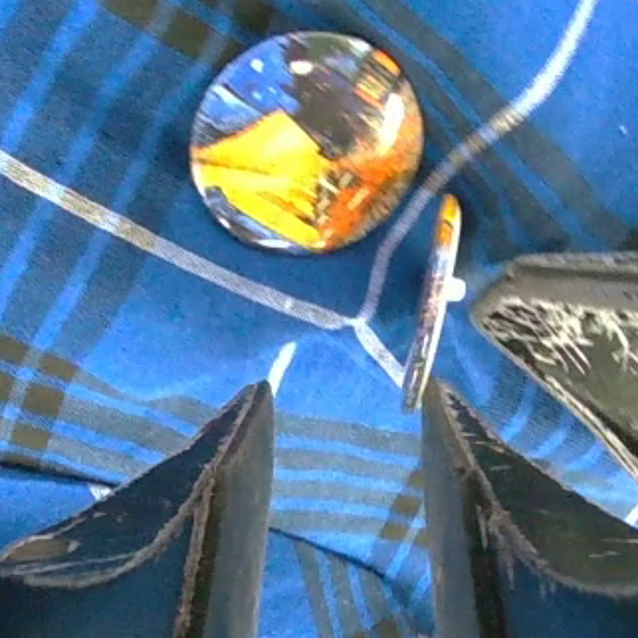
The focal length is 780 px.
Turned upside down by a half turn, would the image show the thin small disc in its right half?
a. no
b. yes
a. no
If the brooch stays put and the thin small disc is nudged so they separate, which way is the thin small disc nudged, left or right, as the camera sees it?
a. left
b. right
b. right
